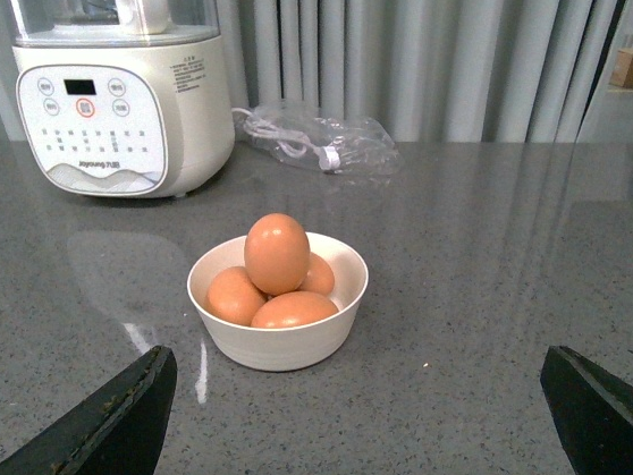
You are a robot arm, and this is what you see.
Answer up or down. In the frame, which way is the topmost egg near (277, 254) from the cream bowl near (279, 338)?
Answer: up
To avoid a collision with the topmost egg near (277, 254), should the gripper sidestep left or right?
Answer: right
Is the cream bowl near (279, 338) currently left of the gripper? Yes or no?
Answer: yes
